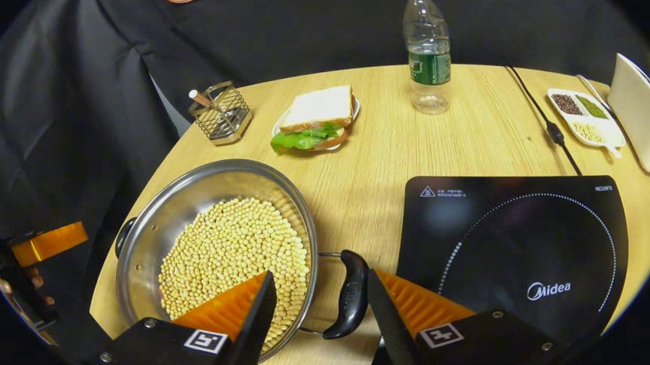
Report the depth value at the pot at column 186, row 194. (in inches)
11.3 in from the camera.
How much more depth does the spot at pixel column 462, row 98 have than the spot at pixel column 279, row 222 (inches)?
Estimated 3.2 in.
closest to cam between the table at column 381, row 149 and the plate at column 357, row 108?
It looks like the table is nearer.
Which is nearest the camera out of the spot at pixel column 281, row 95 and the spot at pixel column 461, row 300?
The spot at pixel column 461, row 300 is closest.
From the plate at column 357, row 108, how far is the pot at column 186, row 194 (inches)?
Close to 12.1 in.
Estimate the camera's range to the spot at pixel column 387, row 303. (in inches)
I'd estimate 4.2 in.
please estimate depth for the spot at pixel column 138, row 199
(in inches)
Maybe 16.4 in.
